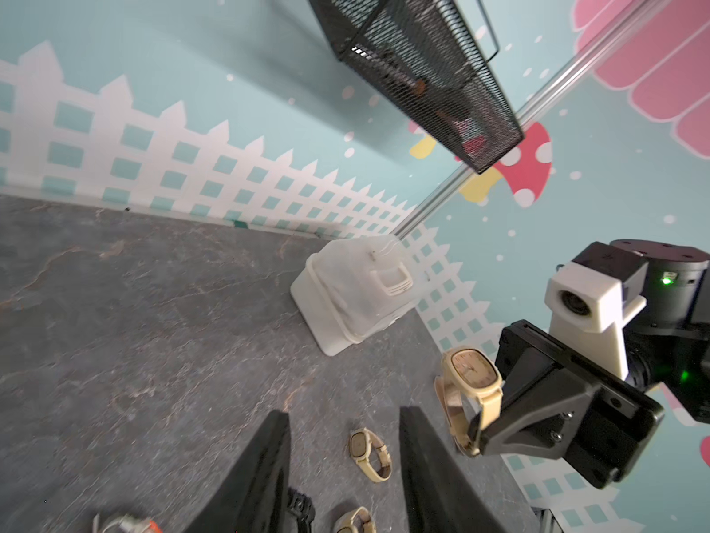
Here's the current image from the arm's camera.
distance from camera to the beige watch near x=364, y=439: 16.5 in
approx. length of the beige watch near x=364, y=439: 3.3 in
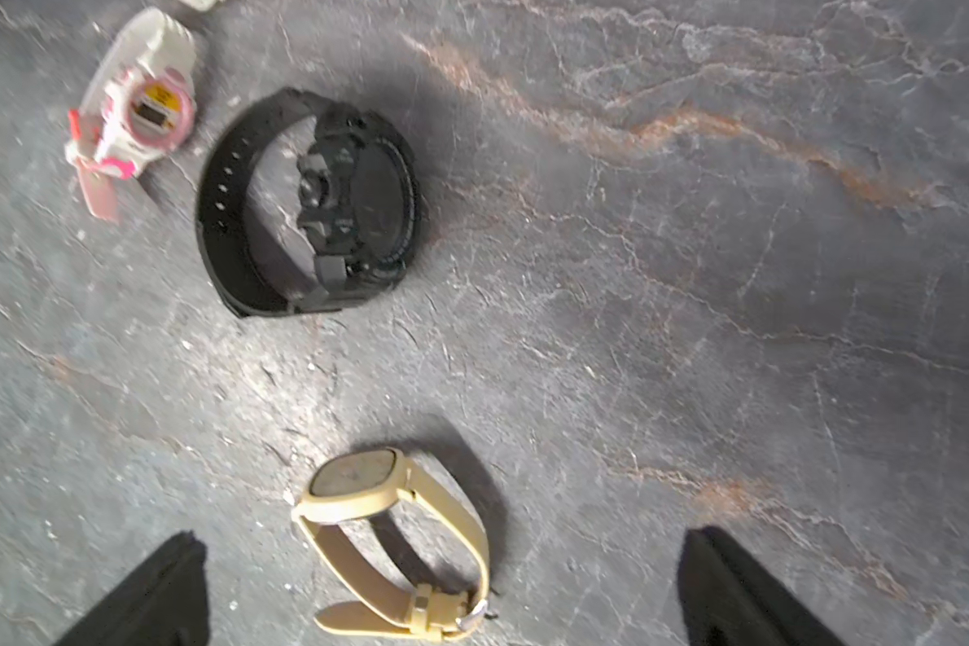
distance from camera to the cream watch near x=357, y=485: 6.9 in
